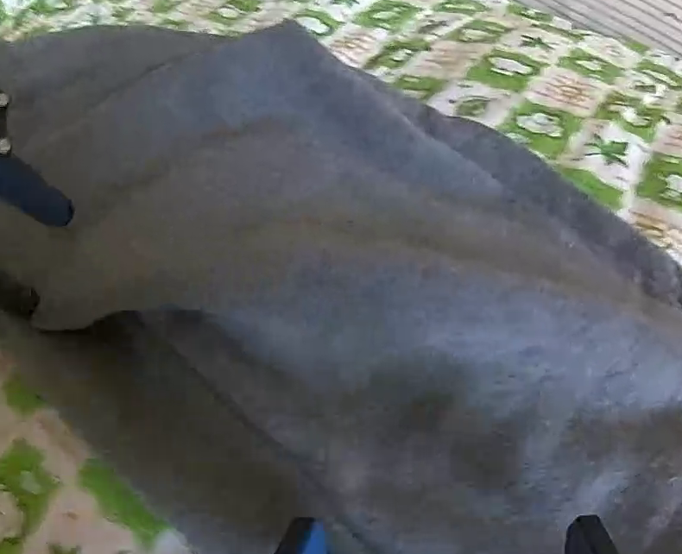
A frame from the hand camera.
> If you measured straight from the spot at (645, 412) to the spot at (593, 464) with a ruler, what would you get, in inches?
I get 0.9 inches.
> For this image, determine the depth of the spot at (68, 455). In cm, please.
It's roughly 15.8 centimetres from the lens.
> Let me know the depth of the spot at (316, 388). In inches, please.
I'd estimate 5.9 inches.
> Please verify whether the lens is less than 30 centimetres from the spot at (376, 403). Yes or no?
Yes
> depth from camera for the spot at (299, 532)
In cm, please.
The camera is 10.3 centimetres from the spot at (299, 532).
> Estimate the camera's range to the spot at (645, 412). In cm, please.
The depth is 12.6 centimetres.
